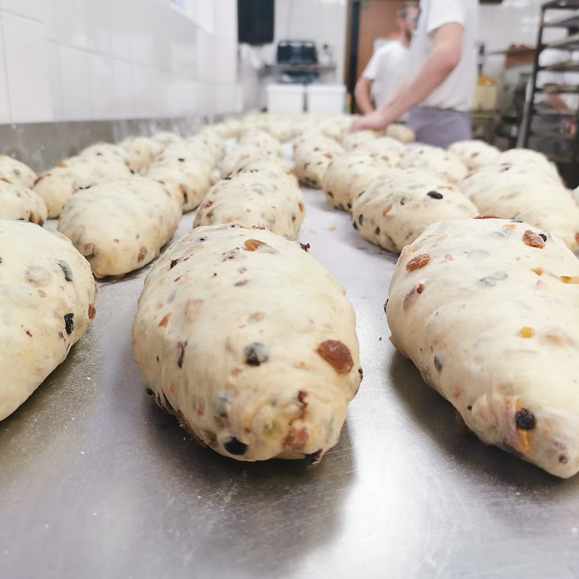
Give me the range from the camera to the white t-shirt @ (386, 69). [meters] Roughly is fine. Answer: The white t-shirt @ (386, 69) sits about 4.96 meters away.
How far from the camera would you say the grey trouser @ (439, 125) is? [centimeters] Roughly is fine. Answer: Estimated at 351 centimeters.
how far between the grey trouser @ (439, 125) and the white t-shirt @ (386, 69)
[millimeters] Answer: Straight line: 1584 millimeters.
